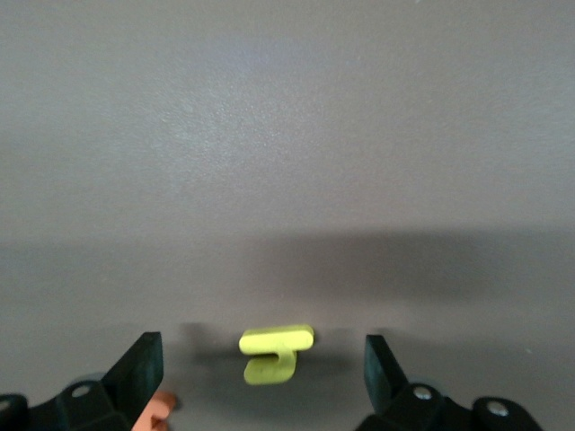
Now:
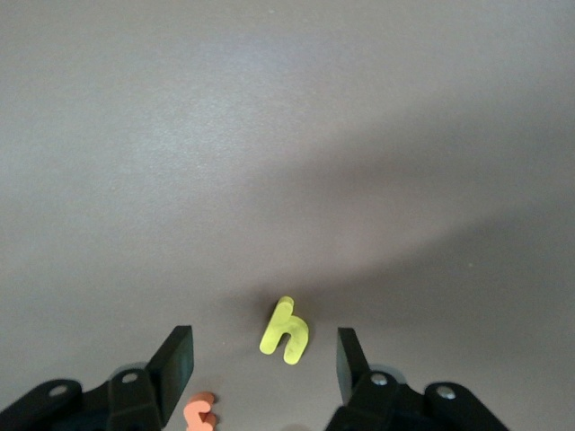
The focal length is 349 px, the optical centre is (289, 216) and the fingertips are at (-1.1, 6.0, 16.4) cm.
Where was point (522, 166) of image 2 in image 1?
out of view
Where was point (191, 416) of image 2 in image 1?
[142, 419]
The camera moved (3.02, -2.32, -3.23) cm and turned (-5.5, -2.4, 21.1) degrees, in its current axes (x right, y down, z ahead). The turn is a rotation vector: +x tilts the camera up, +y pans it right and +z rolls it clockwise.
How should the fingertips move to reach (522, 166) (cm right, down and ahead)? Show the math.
Same point in image 1: out of view, so can't triangulate
Depth ≈ 16.7 cm
Right of the camera ≈ 11.3 cm
Down from the camera ≈ -2.4 cm
Offset = (right, down, depth) - fingertips = (11.3, -2.4, 16.7) - (-1.1, 6.0, 16.4) = (12.4, -8.4, 0.3) cm
Is that point where the fingertips would close? no
